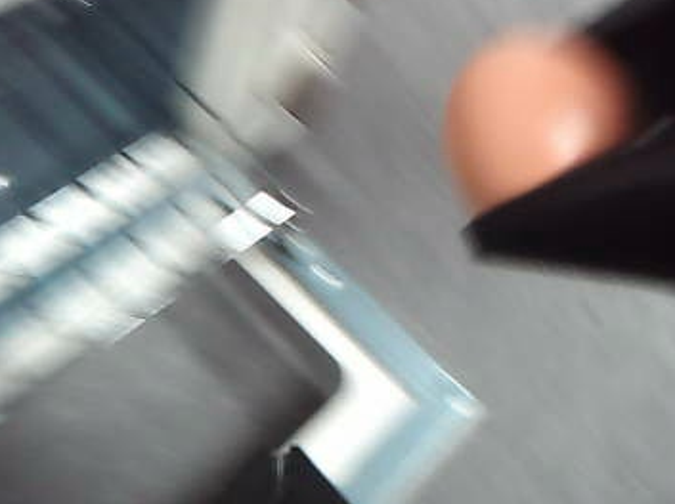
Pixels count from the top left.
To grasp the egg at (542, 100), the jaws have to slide right.
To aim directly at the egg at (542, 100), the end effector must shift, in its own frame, up.
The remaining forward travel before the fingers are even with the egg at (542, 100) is 4.6 centimeters.
